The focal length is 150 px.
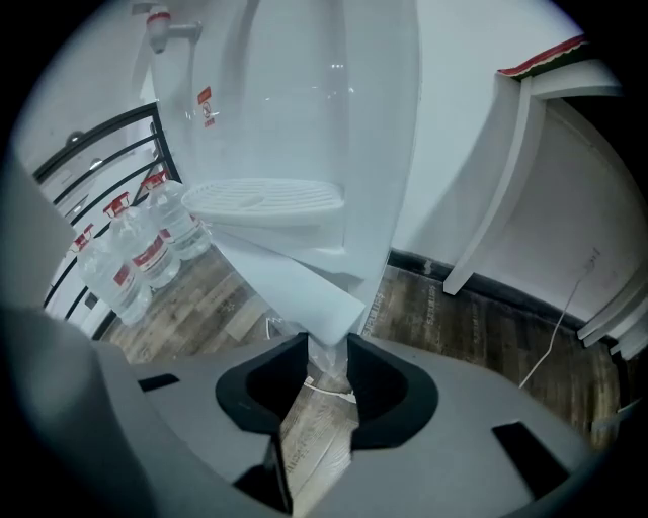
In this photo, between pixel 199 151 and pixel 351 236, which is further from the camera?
pixel 199 151

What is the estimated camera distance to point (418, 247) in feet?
1.724

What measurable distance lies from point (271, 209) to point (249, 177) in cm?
6.0

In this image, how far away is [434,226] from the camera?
1.460ft

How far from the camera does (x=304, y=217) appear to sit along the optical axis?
84mm

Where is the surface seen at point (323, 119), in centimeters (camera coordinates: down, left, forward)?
(-8.3, 0.1, 7.1)

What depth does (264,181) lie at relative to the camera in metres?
0.115

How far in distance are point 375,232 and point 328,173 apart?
0.164 ft

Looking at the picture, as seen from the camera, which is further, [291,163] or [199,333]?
[199,333]

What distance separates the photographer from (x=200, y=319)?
0.494 m

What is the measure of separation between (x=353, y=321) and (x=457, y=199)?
0.506 metres

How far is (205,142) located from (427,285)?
744 millimetres

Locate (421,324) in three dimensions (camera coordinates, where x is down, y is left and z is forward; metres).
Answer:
(0.217, -0.328, 0.451)

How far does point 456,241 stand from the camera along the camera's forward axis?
1.429ft

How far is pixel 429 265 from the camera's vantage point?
1.780 ft

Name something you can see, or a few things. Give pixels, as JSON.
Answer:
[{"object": "white cord", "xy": [548, 352]}, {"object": "white cabinet door", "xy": [290, 278]}]

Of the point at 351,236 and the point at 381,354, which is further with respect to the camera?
the point at 351,236

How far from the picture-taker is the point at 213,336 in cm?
44.7
